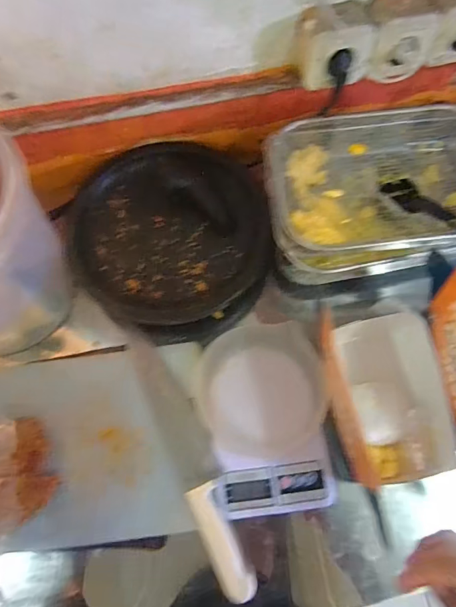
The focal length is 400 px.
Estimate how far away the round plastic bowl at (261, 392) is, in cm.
50.5
